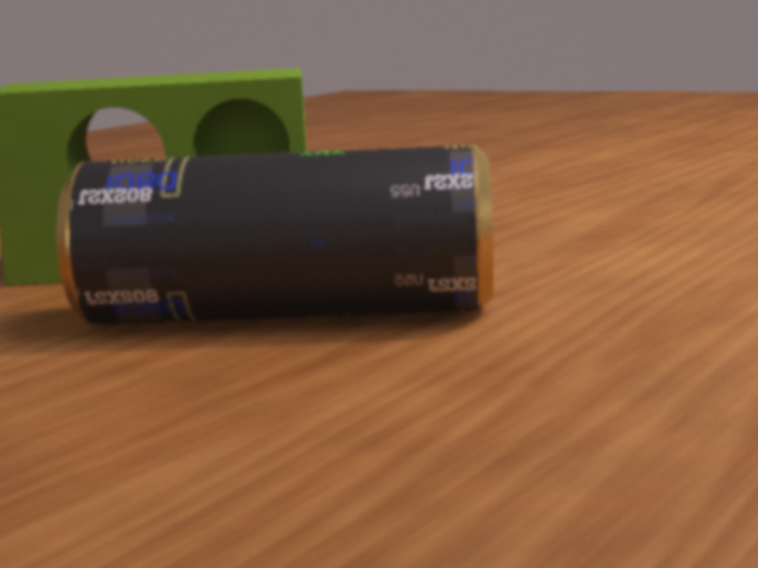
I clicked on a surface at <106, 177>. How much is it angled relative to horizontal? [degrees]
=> 29°
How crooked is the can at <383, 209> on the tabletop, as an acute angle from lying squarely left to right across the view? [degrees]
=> 2°
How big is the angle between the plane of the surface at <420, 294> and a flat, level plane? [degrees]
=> 52°
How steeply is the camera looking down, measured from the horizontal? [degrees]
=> 13°
